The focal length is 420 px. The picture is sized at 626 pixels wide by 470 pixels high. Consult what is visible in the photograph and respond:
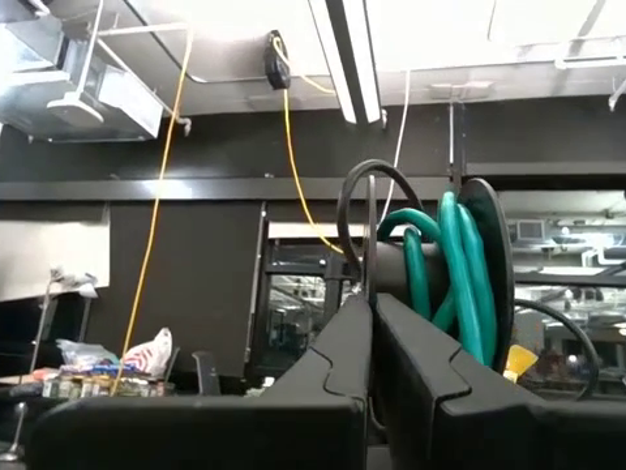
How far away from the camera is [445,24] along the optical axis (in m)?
2.990

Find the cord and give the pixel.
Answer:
(461, 273)

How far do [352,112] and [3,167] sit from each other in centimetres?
356.6

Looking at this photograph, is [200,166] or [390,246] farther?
[200,166]

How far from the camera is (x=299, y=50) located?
3.316 meters

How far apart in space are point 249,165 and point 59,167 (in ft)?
6.249

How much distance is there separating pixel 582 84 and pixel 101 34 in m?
3.793

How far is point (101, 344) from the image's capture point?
11.588 ft

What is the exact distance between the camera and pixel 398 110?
3713 mm

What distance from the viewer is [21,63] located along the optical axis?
10.471ft

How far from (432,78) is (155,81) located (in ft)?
7.823

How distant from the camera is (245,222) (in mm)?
3553

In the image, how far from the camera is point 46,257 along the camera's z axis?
12.463 feet

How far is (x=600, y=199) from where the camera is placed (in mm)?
3428

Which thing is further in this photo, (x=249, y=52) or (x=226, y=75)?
(x=226, y=75)

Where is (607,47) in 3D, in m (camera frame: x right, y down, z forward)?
(2.179, -1.385, 3.060)

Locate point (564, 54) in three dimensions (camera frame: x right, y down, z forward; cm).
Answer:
(190.2, -136.7, 313.8)

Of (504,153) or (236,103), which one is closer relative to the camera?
(504,153)
